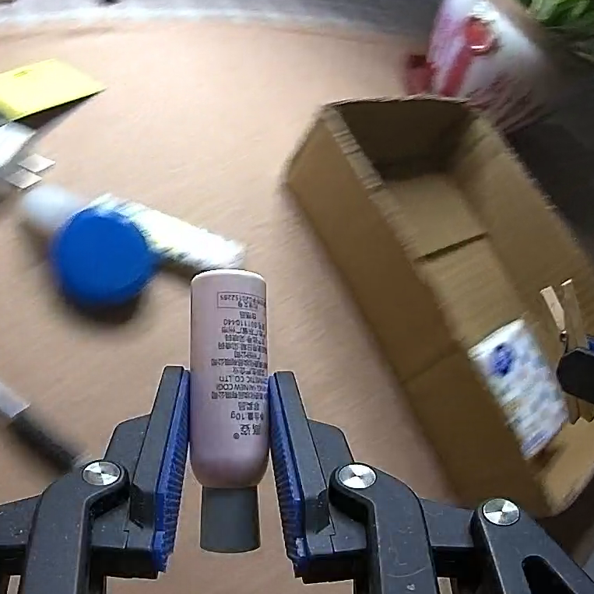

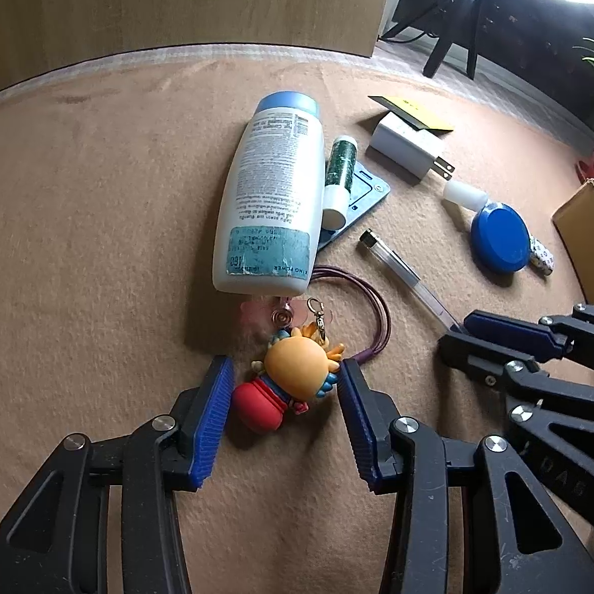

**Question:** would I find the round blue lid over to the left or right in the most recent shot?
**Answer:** right

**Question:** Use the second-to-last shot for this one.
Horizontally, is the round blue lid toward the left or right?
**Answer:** left

